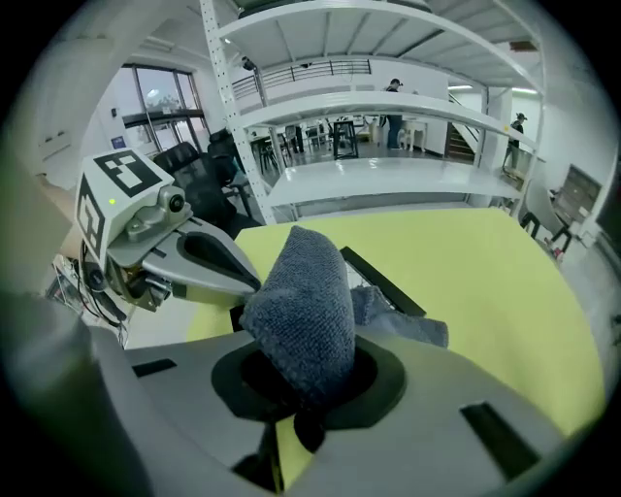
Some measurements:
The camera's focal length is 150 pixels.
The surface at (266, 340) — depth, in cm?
5.7 cm
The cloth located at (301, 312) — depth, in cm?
6.1 cm
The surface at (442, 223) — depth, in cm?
20.3 cm
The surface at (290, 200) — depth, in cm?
68.8 cm
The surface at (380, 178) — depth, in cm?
71.4 cm
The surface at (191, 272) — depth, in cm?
10.0 cm
